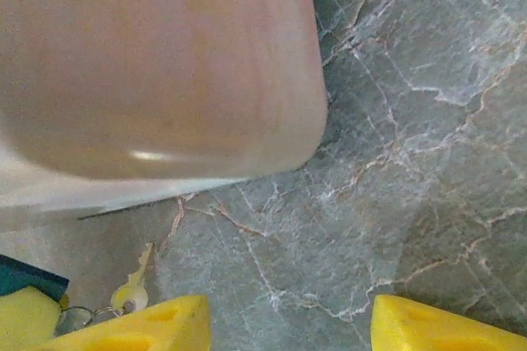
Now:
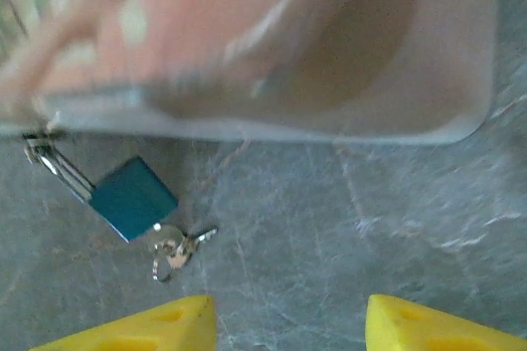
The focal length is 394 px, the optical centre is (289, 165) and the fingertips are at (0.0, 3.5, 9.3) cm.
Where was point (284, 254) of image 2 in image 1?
[222, 331]
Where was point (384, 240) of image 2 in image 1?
[293, 313]
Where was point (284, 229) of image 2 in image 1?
[217, 307]
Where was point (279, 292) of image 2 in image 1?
out of view
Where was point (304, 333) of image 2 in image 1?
out of view
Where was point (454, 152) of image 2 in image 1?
[326, 224]
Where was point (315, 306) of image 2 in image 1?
out of view
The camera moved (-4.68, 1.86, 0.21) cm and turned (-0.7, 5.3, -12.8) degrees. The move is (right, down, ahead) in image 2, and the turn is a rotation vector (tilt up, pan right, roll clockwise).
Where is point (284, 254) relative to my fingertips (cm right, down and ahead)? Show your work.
Same point in image 1: (222, 331)
Lens distortion: small
Corrected for the turn = (222, 331) rotated by (0.7, -5.3, 12.8) degrees = (149, 306)
Parallax in x = 149 − 284 = -135 px
Pixels from centre = 149 − 289 = -140 px
Depth = (focal length × move right − pixels from centre × move ahead) / parallax = (394 × (-4.68) − (-140) × 0.21) / (-135) = (-1843.92 − (-29.4)) / (-135) = -1814.52 / (-135) = 13.4 cm
Right of the camera = (x − centre x) × depth / focal length = (284 − 289) × 13.4 / 394 = -0.2 cm
Down from the camera = (y − centre y) × depth / focal length = (254 − 165) × 13.4 / 394 = 3.0 cm
Offset = (right, down, depth) − fingertips = (-0.2, 3.0, 13.4) − (0.0, 3.5, 9.3) = (-0.2, -0.5, 4.1) cm
Would closing now pinch that exact spot? no
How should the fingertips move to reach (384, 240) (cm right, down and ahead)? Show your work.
Same point in image 1: (293, 313)
Lens distortion: small
Corrected for the turn = (293, 313) rotated by (0.7, -5.3, 12.8) degrees = (224, 302)
Parallax in x = 224 − 384 = -160 px
Pixels from centre = 224 − 289 = -65 px
Depth = (focal length × move right − pixels from centre × move ahead) / parallax = (394 × (-4.68) − (-65) × 0.21) / (-160) = (-1843.92 − (-13.65)) / (-160) = -1830.27 / (-160) = 11.4 cm
Right of the camera = (x − centre x) × depth / focal length = (384 − 289) × 11.4 / 394 = 2.7 cm
Down from the camera = (y − centre y) × depth / focal length = (240 − 165) × 11.4 / 394 = 2.2 cm
Offset = (right, down, depth) − fingertips = (2.7, 2.2, 11.4) − (0.0, 3.5, 9.3) = (2.7, -1.3, 2.1) cm
Would closing now pinch that exact spot? no
